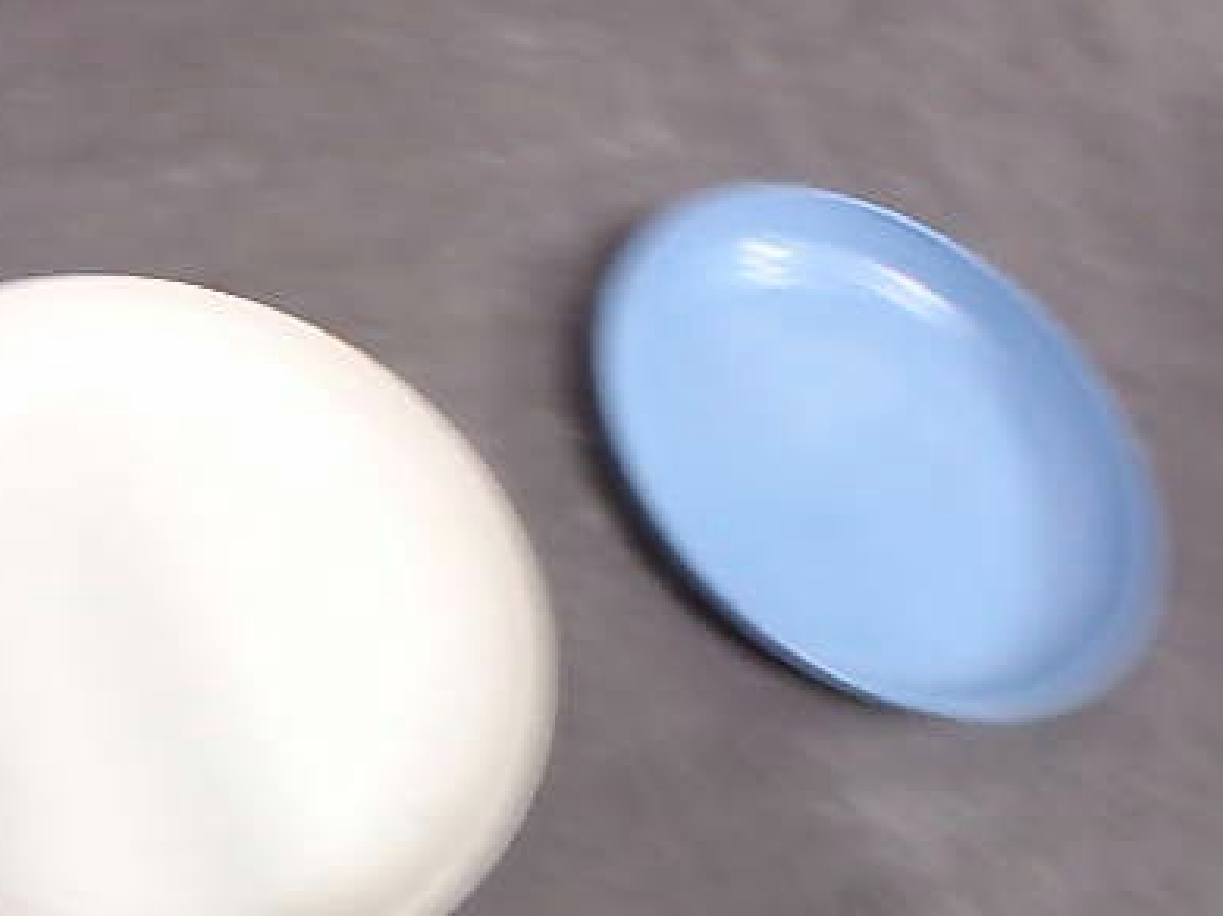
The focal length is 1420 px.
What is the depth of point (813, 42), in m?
0.593
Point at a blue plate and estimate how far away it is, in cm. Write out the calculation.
Position in the image: (863, 437)
Edges: (647, 224), (1108, 685)
Span in the image = √((1108 - 647)² + (685 - 224)²) = 652 px
True span ≈ 21.2 cm
Depth = focal length × true span / span in the image = 1420 × 21.2 / 652 = 46.2 cm
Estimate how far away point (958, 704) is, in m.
0.437
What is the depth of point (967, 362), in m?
0.525
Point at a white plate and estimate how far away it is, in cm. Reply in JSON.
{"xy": [139, 635], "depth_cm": 38.2}
